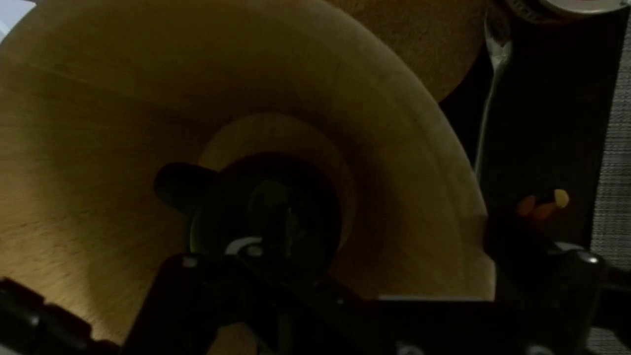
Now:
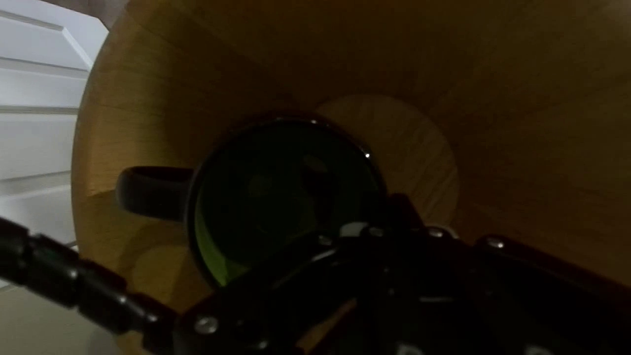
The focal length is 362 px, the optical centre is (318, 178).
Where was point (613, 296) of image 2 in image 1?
on the gripper
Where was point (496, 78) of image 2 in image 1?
[350, 113]
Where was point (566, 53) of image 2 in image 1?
[381, 107]
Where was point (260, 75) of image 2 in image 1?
[149, 108]
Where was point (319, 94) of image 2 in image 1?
[220, 115]
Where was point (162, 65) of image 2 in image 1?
[36, 116]
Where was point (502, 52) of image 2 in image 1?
[344, 95]
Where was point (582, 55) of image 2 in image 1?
[391, 110]
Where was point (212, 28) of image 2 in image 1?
[80, 78]
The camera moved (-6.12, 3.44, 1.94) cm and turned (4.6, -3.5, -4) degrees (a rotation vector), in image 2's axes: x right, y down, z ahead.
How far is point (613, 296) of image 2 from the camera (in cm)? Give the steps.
Same point in image 1: it moves with the camera, so can't triangulate
Depth by eye ≈ 9.5 cm
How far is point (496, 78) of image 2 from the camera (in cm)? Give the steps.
Same point in image 1: (350, 113)
Lens distortion: small
With the camera's turn undone = (350, 113) rotated by (-4.6, 3.5, 4) degrees = (375, 145)
Shift in x = 375 - 496 = -121 px
Pixels from centre = 375 - 318 = 57 px
Depth = (focal length * move right - pixels from centre * move ahead) / shift = (362 * (-6.12) - 57 * 1.94) / (-121) = (-2215.44 - 110.58) / (-121) = -2326.02 / (-121) = 19.2 cm
